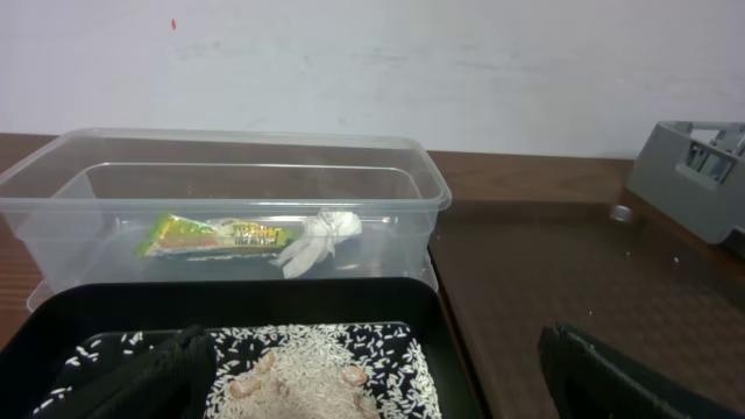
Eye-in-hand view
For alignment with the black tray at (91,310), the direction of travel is left.
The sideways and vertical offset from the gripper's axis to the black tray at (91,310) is 19.7 cm to the left and 10.5 cm down.
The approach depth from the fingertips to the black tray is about 13.2 cm.
